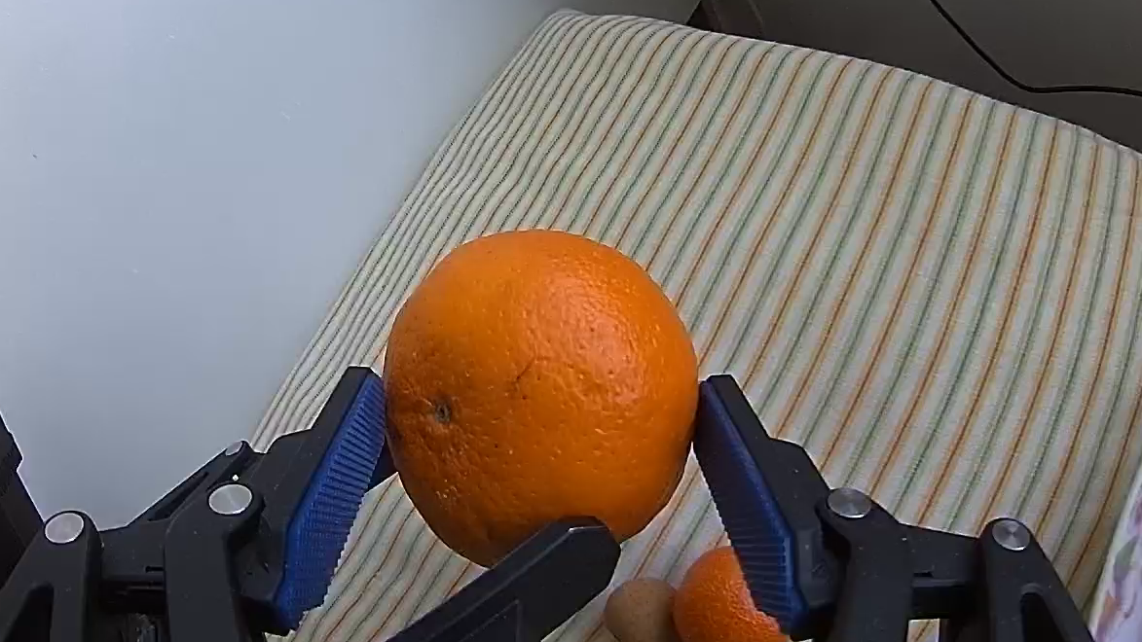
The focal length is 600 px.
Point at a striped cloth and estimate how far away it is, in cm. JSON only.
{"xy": [947, 289], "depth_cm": 15.5}
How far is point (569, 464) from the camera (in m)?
0.092
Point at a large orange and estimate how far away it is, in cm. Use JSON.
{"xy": [541, 369], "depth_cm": 9.4}
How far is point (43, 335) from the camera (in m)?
0.216
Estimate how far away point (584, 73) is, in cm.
29.4
